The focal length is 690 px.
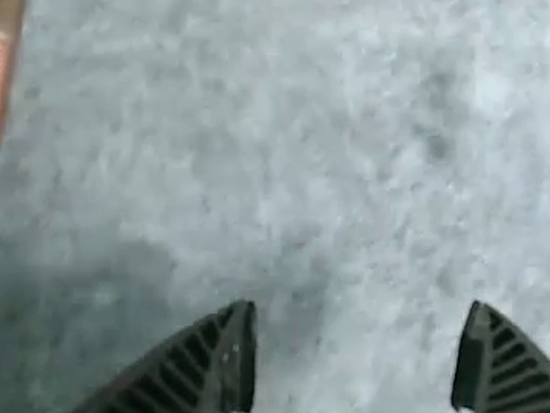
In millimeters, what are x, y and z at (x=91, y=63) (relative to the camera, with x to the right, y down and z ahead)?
(-46, -36, 176)

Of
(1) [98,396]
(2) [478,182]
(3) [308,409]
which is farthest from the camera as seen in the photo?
(2) [478,182]

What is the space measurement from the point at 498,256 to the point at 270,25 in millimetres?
85

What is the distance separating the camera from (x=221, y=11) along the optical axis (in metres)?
0.19

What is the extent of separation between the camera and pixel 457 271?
0.17 meters

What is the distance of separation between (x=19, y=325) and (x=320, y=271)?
0.07m

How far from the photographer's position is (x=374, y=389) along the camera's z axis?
0.512 feet

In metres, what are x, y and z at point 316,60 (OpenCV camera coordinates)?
(0.011, -0.039, 0.184)

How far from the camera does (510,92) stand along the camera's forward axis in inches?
7.39

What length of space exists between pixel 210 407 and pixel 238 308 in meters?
0.02

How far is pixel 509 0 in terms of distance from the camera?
0.20 m

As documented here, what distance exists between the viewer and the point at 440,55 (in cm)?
18.9

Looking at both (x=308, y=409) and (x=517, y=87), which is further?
(x=517, y=87)

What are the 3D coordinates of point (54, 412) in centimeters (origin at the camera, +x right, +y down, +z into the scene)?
(-4.6, 4.3, 14.8)

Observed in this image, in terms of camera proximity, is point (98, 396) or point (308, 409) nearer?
point (98, 396)

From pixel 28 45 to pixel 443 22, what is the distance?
0.11 m

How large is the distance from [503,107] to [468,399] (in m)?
0.10

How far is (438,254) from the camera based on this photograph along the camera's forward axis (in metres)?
0.17

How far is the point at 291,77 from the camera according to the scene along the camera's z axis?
0.594 ft

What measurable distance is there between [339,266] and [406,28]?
0.239 ft

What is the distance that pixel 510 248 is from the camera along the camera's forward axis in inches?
6.75

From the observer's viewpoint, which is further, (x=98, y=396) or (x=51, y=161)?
(x=51, y=161)

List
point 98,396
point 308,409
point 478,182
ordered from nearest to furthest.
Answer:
point 98,396
point 308,409
point 478,182
